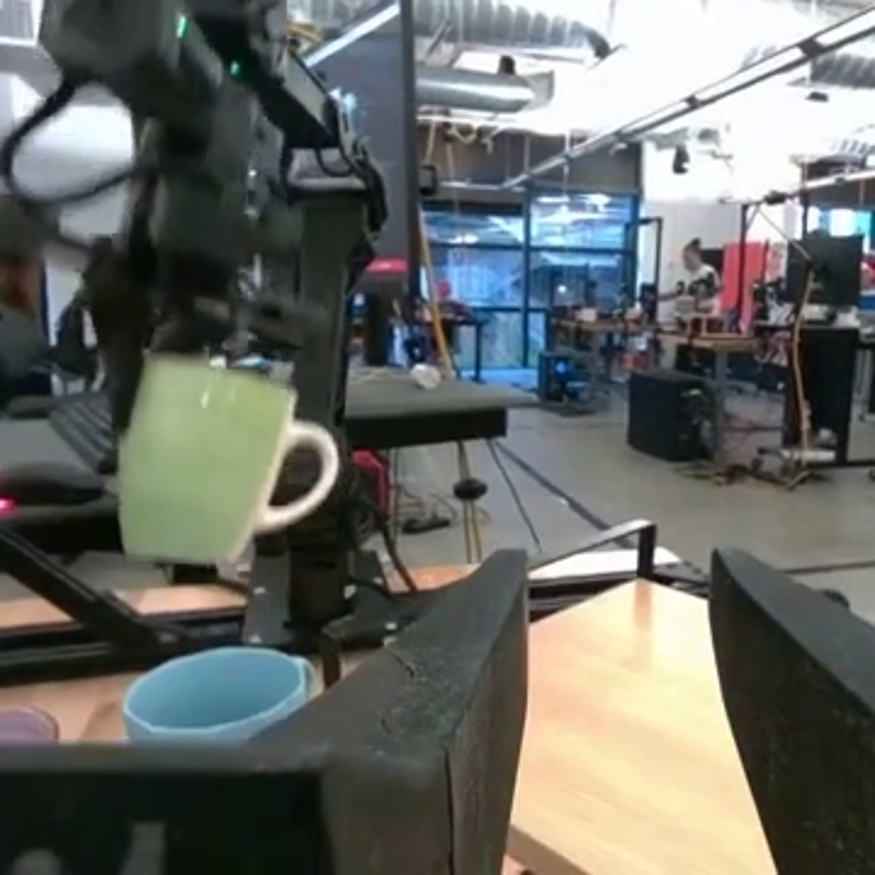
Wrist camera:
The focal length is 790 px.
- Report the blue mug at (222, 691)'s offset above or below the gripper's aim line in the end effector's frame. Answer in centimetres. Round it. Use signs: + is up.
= -23
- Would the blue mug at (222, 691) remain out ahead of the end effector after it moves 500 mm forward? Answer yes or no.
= No.
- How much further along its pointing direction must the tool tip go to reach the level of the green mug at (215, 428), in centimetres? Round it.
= 25
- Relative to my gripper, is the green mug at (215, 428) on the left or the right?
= left
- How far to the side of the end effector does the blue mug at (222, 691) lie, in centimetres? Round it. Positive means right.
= -20
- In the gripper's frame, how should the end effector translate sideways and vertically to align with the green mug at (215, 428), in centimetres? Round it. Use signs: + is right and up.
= (-17, -7)
